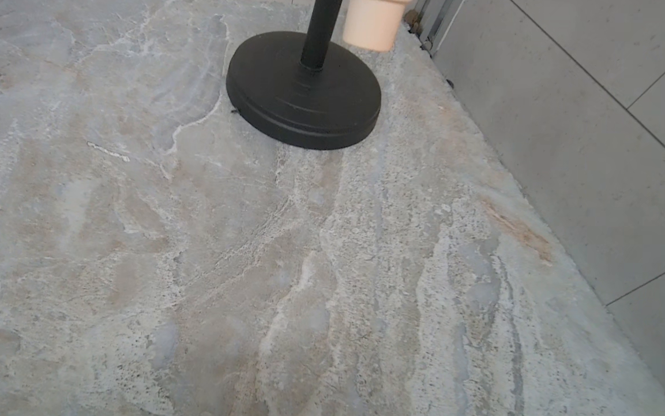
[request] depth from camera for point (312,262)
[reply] 21.1 centimeters
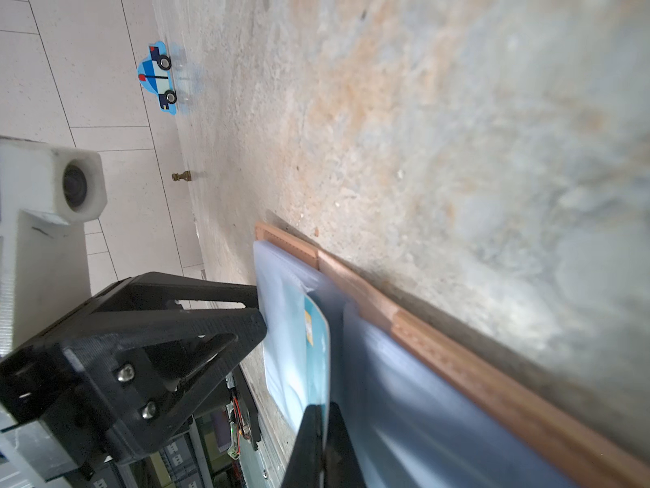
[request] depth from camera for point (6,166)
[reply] 11.4 centimeters
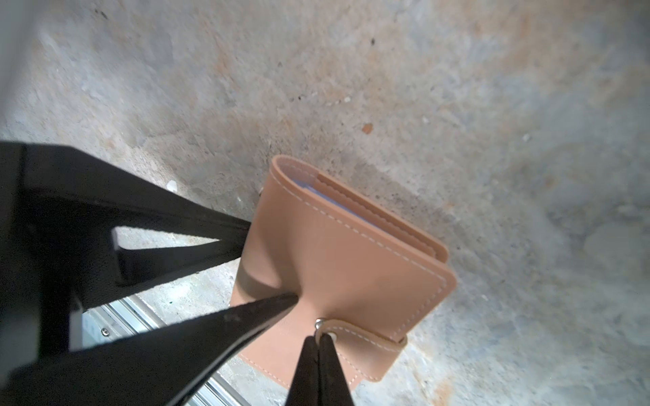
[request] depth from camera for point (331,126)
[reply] 8.9 centimeters
